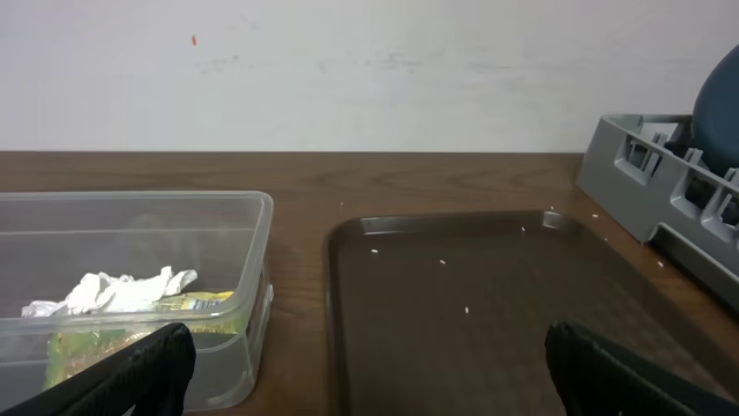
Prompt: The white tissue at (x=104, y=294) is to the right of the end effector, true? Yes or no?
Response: no

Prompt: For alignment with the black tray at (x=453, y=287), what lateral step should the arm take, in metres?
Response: 0.077 metres right, approximately.

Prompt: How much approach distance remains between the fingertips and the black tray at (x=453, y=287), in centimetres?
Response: Close to 21.7 centimetres.

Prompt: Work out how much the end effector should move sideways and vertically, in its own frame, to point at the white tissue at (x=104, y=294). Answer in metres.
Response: Move 0.206 metres left and 0.113 metres down.

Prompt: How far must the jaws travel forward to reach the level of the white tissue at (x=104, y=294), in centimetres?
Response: About 15.6 centimetres.

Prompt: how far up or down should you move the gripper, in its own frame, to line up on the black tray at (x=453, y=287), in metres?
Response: Go 0.151 metres down.

